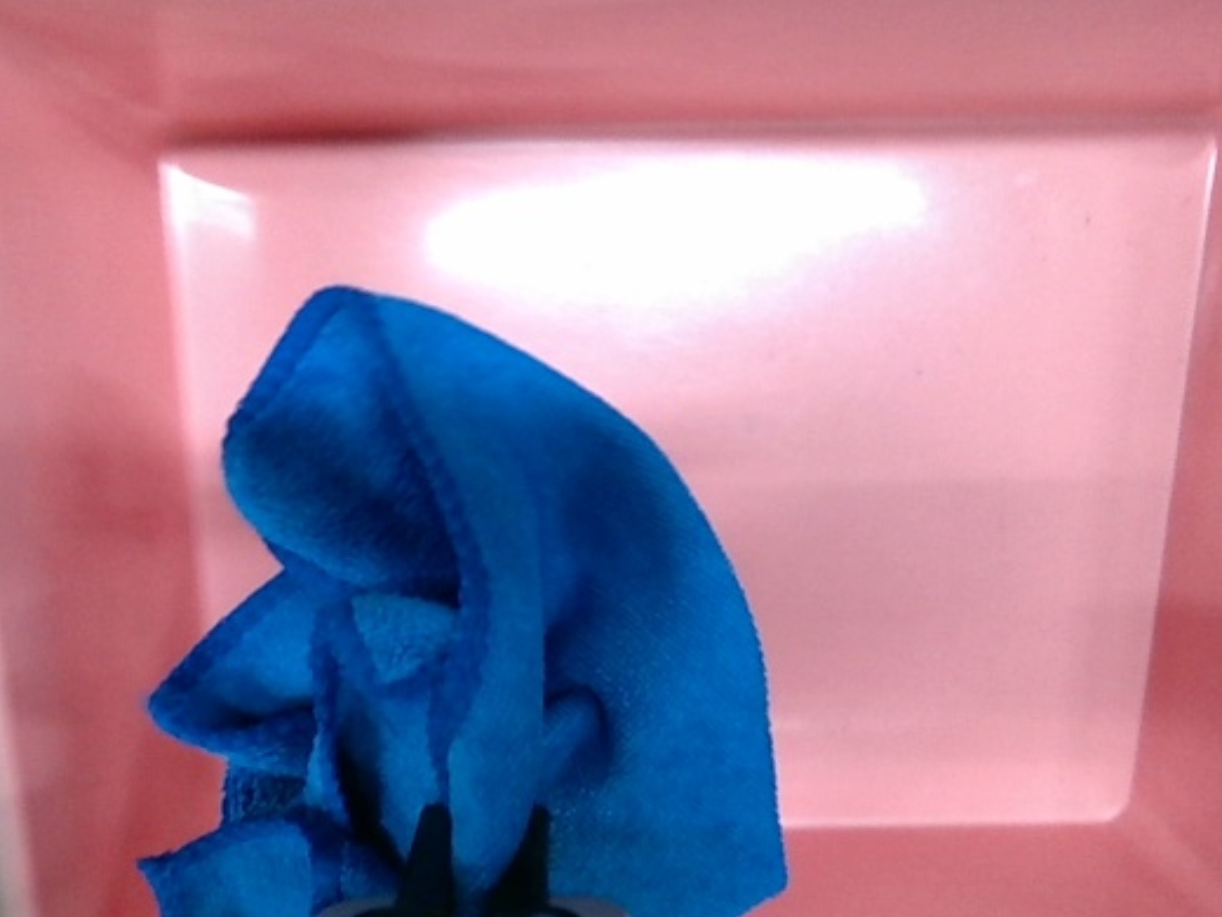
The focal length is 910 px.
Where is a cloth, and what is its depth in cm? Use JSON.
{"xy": [499, 626], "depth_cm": 15.8}
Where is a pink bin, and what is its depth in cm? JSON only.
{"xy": [910, 238], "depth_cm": 26.2}
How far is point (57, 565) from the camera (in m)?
0.207
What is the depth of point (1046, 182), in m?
0.258
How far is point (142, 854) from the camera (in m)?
0.245
